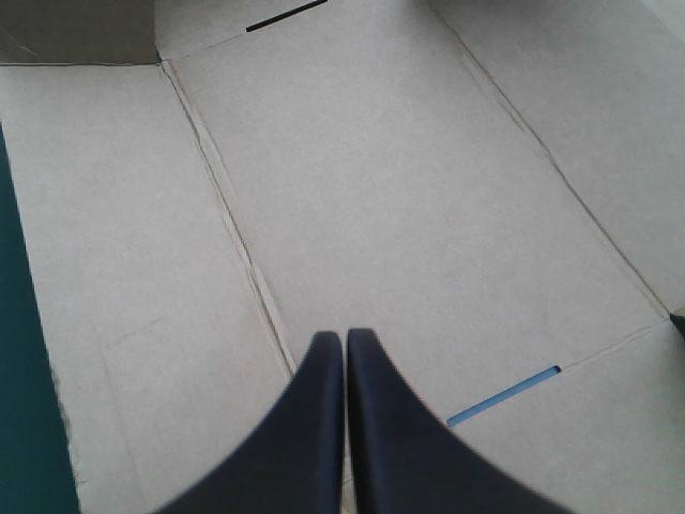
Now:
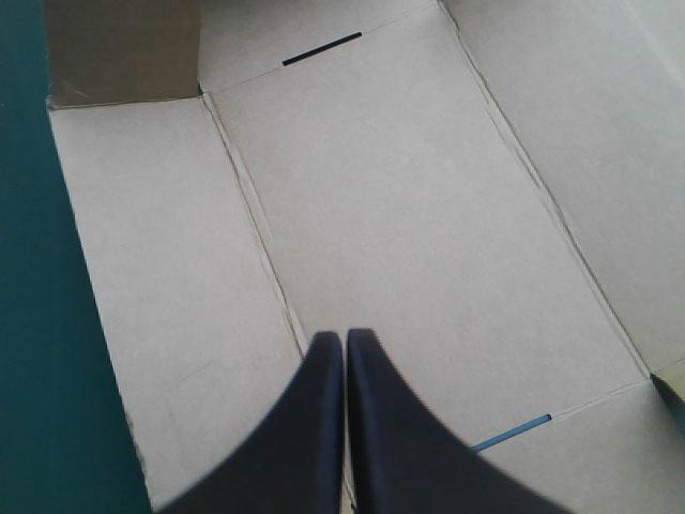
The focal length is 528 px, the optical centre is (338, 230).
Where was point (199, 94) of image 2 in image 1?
[158, 62]
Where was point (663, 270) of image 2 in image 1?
[665, 206]
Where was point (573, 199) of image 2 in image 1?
[560, 141]
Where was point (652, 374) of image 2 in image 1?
[671, 314]
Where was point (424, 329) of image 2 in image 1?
[407, 281]
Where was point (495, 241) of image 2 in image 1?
[480, 186]
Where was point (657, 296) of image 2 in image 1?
[663, 232]
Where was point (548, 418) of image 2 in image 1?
[556, 370]
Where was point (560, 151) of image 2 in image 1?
[541, 97]
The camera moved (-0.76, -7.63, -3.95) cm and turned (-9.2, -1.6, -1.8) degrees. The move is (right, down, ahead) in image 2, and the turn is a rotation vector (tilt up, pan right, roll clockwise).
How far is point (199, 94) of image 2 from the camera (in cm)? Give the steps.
Match in image 1: (158, 62)
Lens distortion: small
Corrected for the turn = (158, 62) rotated by (9.2, 1.6, 1.8) degrees = (170, -41)
Parallax in y = -41 - 94 = -135 px
Pixels from centre = -41 - 230 = -271 px
Depth = (focal length · move down - pixels from centre · move ahead) / parallax = (528 · (-7.63) - (-271) · (-3.95)) / (-135) = (-4028.64 - 1070.45) / (-135) = -5099.09 / (-135) = 37.8 cm
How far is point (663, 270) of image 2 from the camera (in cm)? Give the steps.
Match in image 1: (665, 206)
Lens distortion: small
Corrected for the turn = (665, 206) rotated by (9.2, 1.6, 1.8) degrees = (694, 129)
Parallax in y = 129 - 270 = -141 px
Pixels from centre = 129 - 230 = -101 px
Depth = (focal length · move down - pixels from centre · move ahead) / parallax = (528 · (-7.63) - (-101) · (-3.95)) / (-141) = (-4028.64 - 398.95) / (-141) = -4427.59 / (-141) = 31.4 cm
